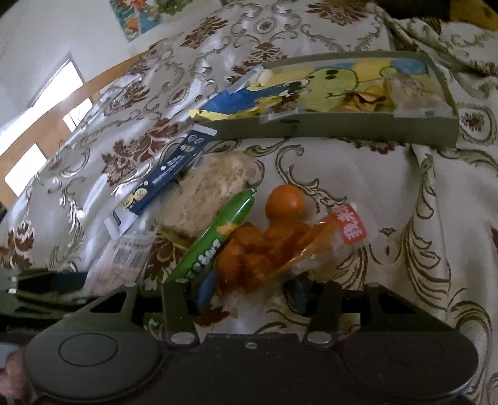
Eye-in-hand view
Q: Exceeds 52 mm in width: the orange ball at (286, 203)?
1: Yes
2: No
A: 2
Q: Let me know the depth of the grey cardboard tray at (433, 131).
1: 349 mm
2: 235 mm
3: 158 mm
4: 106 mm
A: 3
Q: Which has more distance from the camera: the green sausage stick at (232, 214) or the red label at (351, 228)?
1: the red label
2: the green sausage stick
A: 2
